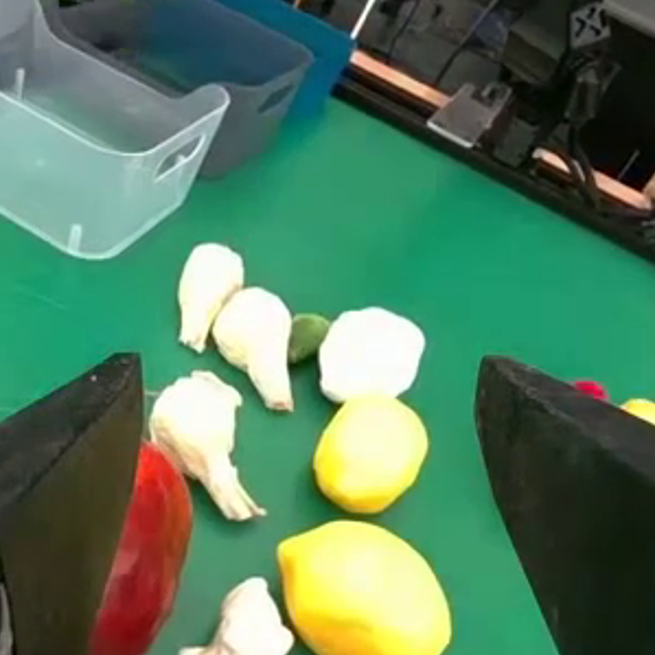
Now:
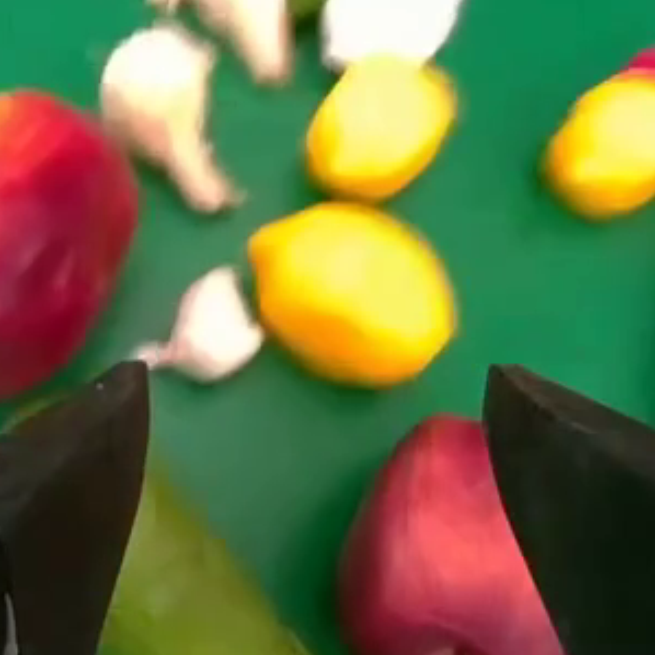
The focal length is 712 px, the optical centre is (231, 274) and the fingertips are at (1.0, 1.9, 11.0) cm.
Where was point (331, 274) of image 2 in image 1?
[352, 582]
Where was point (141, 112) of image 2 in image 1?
[187, 439]
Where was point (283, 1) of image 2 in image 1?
[287, 347]
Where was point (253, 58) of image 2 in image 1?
[265, 388]
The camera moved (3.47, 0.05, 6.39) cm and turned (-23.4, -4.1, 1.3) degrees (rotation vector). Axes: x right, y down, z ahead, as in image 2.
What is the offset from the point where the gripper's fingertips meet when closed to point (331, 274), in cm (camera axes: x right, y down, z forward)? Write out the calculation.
In image 1: (352, 582)
Lens distortion: small
Corrected for the turn = (352, 582) rotated by (23.4, 4.1, -1.3) degrees = (397, 273)
Disparity in x = 397 - 331 = 66 px
Pixels from centre = 397 - 231 = 166 px
Depth = (focal length × move right - pixels from centre × move ahead) / disparity = (712 × 3.47 - 166 × 6.39) / 66 = (2470.64 - 1060.74) / 66 = 1409.9 / 66 = 21.4 cm
Right of the camera = (x - centre x) × depth / focal length = (331 - 231) × 21.4 / 712 = 3.0 cm
Down from the camera = (y - centre y) × depth / focal length = (274 - 274) × 21.4 / 712 = 0.0 cm
From the fingertips = (right, down, depth) - fingertips = (3.0, 0.0, 21.4) - (1.0, 1.9, 11.0) = (2.0, -1.9, 10.4) cm
Between the fingers? no
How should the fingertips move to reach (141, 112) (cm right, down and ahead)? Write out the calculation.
In image 1: (187, 439)
Lens distortion: small
Corrected for the turn = (187, 439) rotated by (23.4, 4.1, -1.3) degrees = (239, 144)
Disparity in x = 239 - 141 = 98 px
Pixels from centre = 239 - 231 = 8 px
Depth = (focal length × move right - pixels from centre × move ahead) / disparity = (712 × 3.47 - 8 × 6.39) / 98 = (2470.64 - 51.12) / 98 = 2419.52 / 98 = 24.7 cm
Right of the camera = (x - centre x) × depth / focal length = (141 - 231) × 24.7 / 712 = -3.1 cm
Down from the camera = (y - centre y) × depth / focal length = (112 - 274) × 24.7 / 712 = -5.6 cm
From the fingertips = (right, down, depth) - fingertips = (-3.1, -5.6, 24.7) - (1.0, 1.9, 11.0) = (-4.1, -7.5, 13.7) cm
Between the fingers? no
